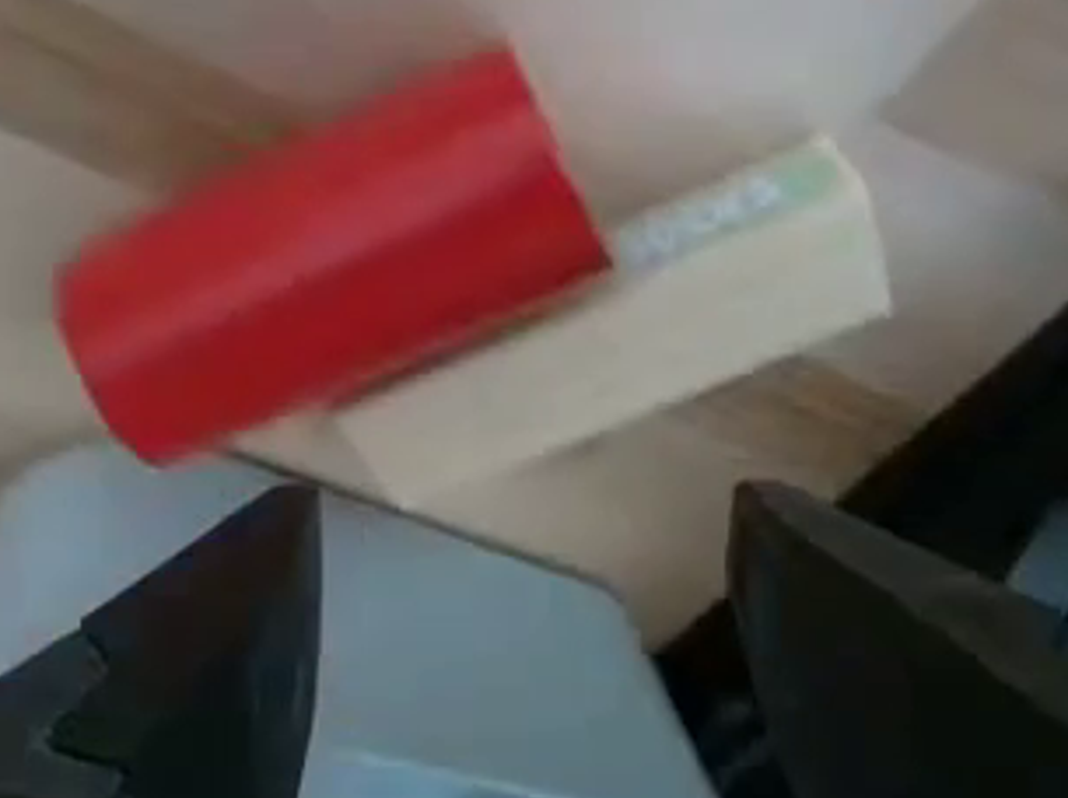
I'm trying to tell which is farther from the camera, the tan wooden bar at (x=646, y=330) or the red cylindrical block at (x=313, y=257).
The tan wooden bar
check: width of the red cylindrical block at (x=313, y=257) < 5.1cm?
Yes
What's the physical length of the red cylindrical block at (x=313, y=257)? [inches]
2.3in
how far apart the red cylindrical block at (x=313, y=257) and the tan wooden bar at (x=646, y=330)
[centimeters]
5.4cm
